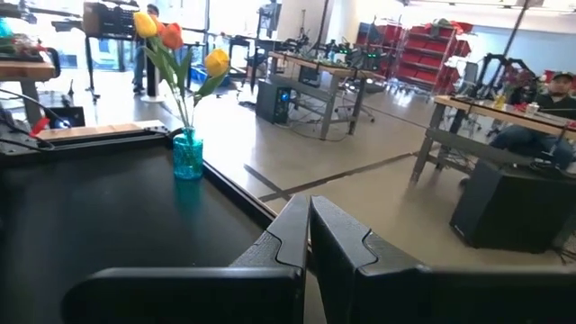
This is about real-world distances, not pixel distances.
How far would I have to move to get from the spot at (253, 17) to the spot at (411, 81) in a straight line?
3.45m
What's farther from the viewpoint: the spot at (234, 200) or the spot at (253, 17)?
the spot at (253, 17)
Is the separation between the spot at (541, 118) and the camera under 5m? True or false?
true
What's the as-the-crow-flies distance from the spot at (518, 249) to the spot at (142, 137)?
2.42m
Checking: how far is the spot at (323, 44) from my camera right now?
3.96m
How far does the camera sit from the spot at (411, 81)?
5.78m
